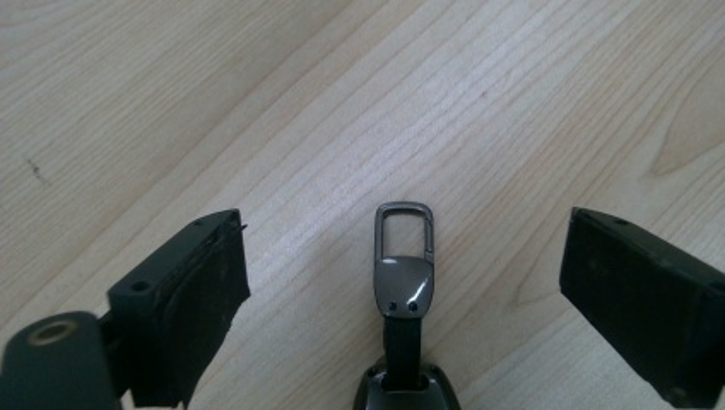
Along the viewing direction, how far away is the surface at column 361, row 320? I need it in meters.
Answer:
In camera coordinates, the surface at column 361, row 320 has a depth of 0.142 meters.
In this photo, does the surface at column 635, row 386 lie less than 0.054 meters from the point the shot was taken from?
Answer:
nope
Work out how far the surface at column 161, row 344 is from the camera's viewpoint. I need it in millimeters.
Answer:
In this image, the depth of the surface at column 161, row 344 is roughly 60 millimeters.
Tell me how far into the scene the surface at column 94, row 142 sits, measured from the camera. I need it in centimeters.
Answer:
The camera sees the surface at column 94, row 142 at a depth of 15.7 centimeters.
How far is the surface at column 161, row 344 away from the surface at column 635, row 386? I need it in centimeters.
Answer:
The Euclidean distance from the surface at column 161, row 344 to the surface at column 635, row 386 measures 15.5 centimeters.
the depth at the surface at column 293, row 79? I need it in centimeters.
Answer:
The surface at column 293, row 79 sits 15.2 centimeters from the camera.
